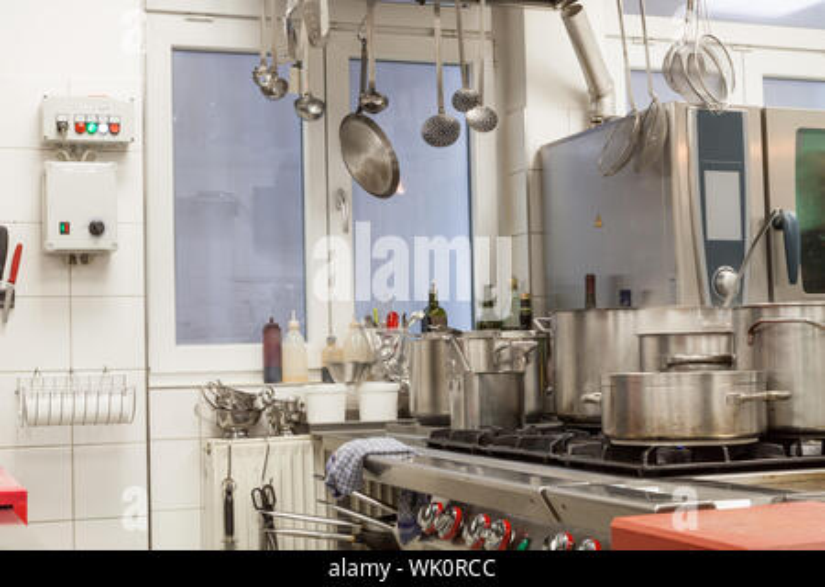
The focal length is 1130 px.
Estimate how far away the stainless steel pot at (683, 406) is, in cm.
182.3
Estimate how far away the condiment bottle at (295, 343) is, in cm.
338.5
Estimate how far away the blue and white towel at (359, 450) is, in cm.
248.6
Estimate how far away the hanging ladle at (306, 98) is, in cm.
306.6
